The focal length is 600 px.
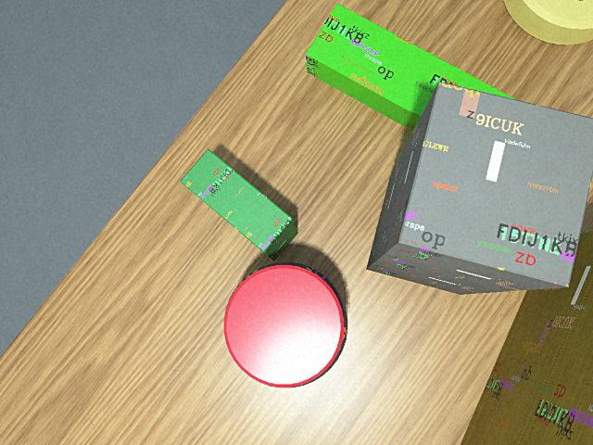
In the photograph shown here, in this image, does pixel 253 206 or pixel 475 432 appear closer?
pixel 253 206

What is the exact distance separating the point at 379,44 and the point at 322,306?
0.685ft

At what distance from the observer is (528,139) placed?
0.257m

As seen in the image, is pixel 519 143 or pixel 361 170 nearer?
pixel 519 143

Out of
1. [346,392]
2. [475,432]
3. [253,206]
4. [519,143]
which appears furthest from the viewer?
[346,392]

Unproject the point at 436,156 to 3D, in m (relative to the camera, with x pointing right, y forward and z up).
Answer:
(0.060, 0.258, 0.028)

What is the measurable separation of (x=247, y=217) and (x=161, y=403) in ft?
0.552

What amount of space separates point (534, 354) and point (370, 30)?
251 mm

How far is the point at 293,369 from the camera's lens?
335mm

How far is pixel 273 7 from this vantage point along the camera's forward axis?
1196 millimetres

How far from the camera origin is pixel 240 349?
33.8 centimetres

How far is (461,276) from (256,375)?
125mm

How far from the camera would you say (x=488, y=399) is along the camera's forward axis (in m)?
0.419

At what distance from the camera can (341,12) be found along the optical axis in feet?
1.456

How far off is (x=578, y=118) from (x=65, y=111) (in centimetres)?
110.7

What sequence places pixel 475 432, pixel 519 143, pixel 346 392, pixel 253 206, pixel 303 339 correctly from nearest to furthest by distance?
pixel 519 143 → pixel 303 339 → pixel 253 206 → pixel 475 432 → pixel 346 392

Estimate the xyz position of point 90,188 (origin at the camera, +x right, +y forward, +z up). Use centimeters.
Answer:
(-39.9, 116.3, 6.5)

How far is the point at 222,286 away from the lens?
0.458 metres

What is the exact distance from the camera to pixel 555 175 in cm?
25.5

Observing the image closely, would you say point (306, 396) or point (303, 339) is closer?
point (303, 339)

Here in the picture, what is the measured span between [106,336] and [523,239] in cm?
32.5

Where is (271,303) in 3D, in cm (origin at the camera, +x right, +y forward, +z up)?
(-1.4, 34.1, -4.6)

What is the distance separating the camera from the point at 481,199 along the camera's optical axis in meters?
0.255
